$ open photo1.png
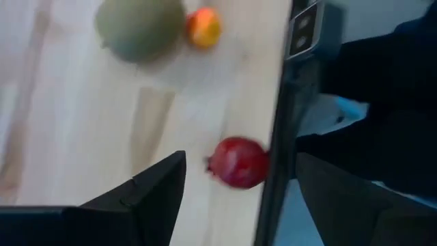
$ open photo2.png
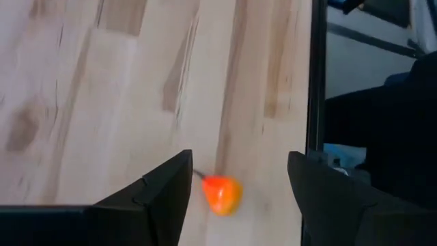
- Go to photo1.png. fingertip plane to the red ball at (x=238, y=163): 59 millimetres
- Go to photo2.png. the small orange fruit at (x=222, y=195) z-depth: 182 millimetres
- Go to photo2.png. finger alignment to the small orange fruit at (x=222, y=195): 8 millimetres left and 61 millimetres down
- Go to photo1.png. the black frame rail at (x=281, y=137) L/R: right
